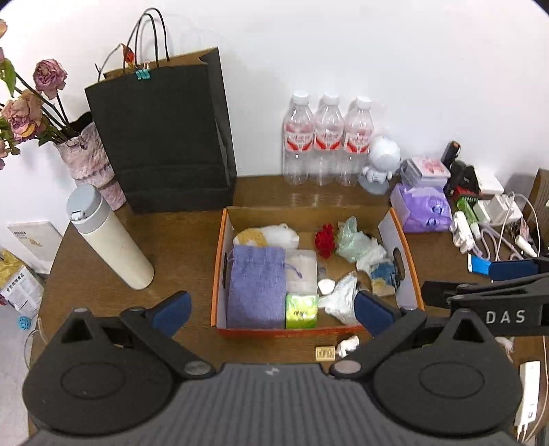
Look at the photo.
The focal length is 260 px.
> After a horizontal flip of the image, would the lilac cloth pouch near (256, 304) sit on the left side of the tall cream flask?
Yes
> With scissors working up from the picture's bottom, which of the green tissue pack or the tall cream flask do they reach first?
The green tissue pack
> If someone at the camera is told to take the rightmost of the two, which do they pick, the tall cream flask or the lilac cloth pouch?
The lilac cloth pouch
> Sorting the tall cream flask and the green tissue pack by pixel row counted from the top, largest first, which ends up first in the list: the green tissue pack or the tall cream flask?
The green tissue pack
